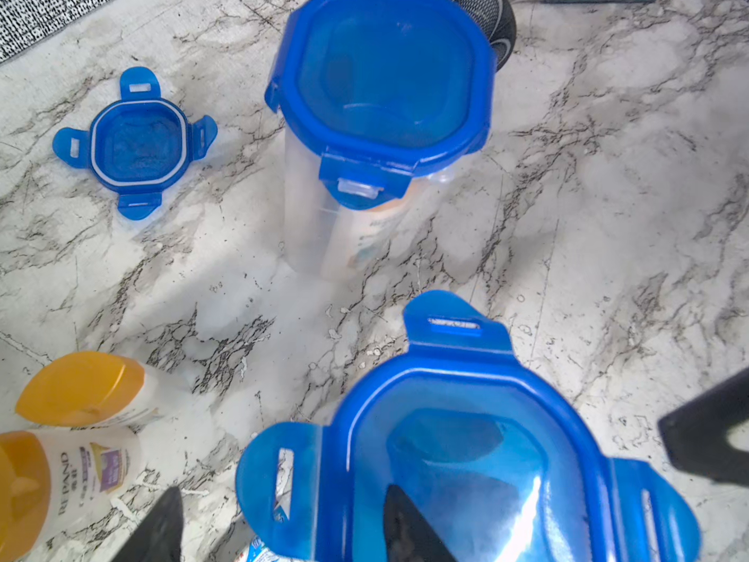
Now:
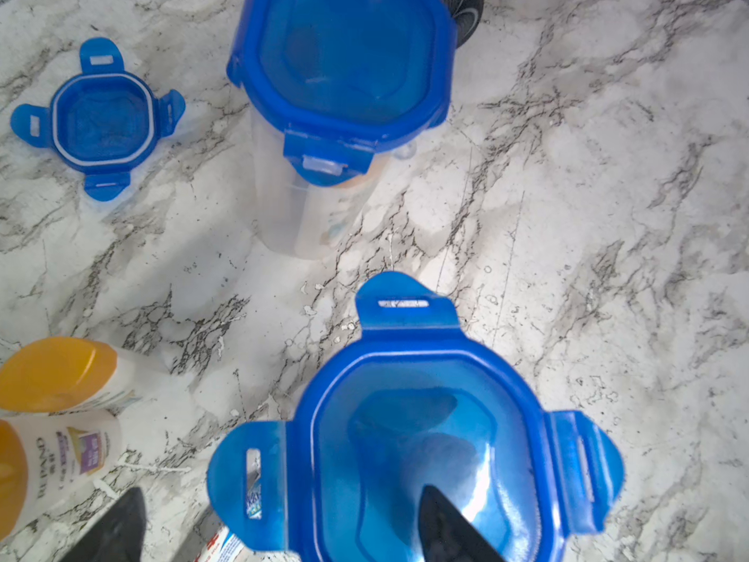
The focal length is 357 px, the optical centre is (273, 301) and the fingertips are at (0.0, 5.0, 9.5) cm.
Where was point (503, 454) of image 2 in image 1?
[554, 495]
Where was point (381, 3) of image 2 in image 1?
[420, 33]
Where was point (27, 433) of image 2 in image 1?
[52, 447]
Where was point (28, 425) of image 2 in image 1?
[53, 438]
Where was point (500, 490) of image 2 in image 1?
[549, 533]
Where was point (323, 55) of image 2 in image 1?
[358, 83]
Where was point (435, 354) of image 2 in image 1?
[484, 378]
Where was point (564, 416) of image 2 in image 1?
[626, 464]
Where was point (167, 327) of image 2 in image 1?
[191, 345]
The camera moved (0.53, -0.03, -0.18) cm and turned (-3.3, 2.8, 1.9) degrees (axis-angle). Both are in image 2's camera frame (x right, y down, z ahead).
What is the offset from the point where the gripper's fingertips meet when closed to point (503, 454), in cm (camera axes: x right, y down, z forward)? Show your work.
Same point in image 1: (554, 495)
Lens distortion: small
With the camera's turn undone = (554, 495) rotated by (3.3, -2.8, -1.9) degrees = (525, 454)
Disparity in x = 525 − 503 = 22 px
Pixels from centre = 525 − 273 = 252 px
Depth = (focal length × move right − pixels from centre × move ahead) ÷ disparity = (357 × 0.53 − 252 × (-0.18)) ÷ 22 = (189.21 − (-45.36)) ÷ 22 = 234.57 ÷ 22 = 10.7 cm
Right of the camera ≈ 6.9 cm
Down from the camera ≈ 4.3 cm
From the fingertips = (right, down, depth) − fingertips = (6.9, 4.3, 10.7) − (0.0, 5.0, 9.5) = (6.9, -0.7, 1.2) cm
Between the fingers? no
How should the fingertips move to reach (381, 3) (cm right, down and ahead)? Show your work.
Same point in image 1: (420, 33)
Lens distortion: small
With the camera's turn undone = (420, 33) rotated by (3.3, -2.8, -1.9) degrees = (397, 0)
Disparity in x = 397 − 381 = 16 px
Pixels from centre = 397 − 273 = 124 px
Depth = (focal length × move right − pixels from centre × move ahead) ÷ disparity = (357 × 0.53 − 124 × (-0.18)) ÷ 16 = (189.21 − (-22.32)) ÷ 16 = 211.53 ÷ 16 = 13.2 cm
Right of the camera ≈ 4.0 cm
Down from the camera ≈ -10.4 cm
From the fingertips = (right, down, depth) − fingertips = (4.0, -10.4, 13.2) − (0.0, 5.0, 9.5) = (4.0, -15.4, 3.7) cm
Between the fingers? no
